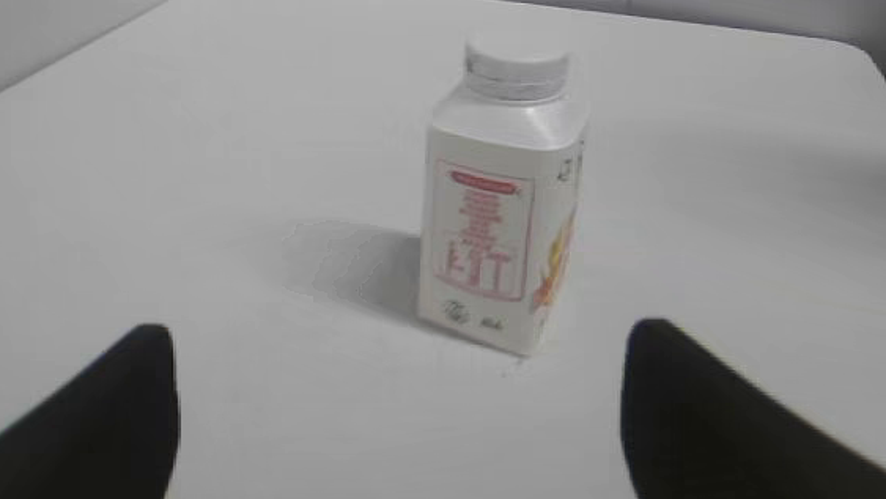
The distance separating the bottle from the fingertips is 22.1 centimetres.
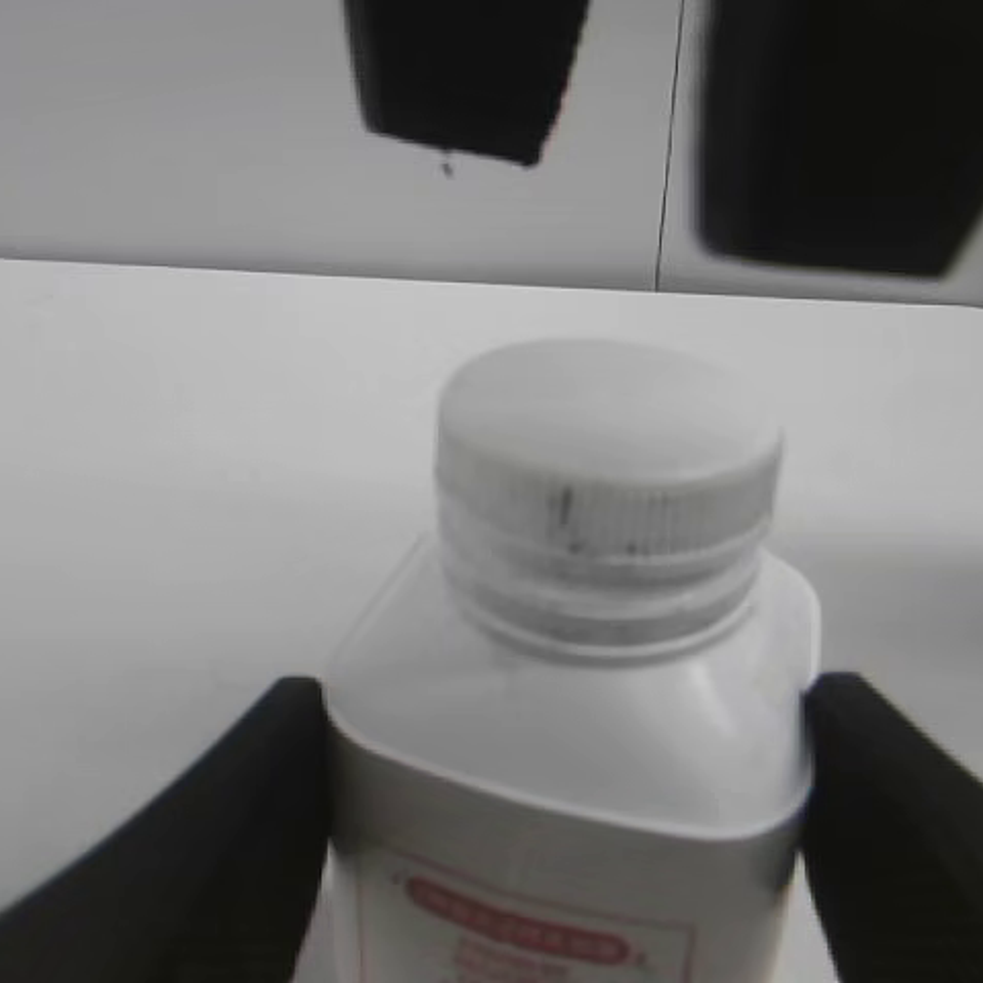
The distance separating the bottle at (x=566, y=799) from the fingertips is 2.8 centimetres.
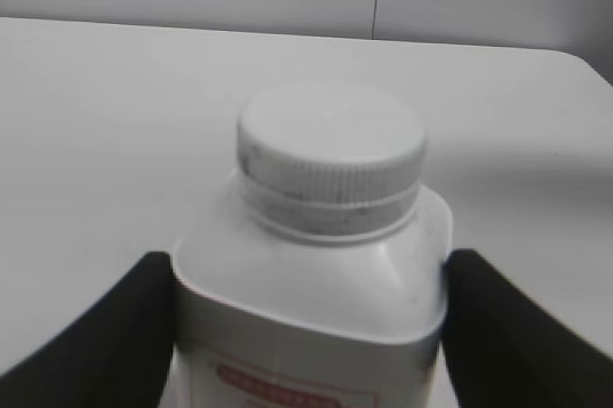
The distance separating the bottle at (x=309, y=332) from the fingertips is 2.8 centimetres.
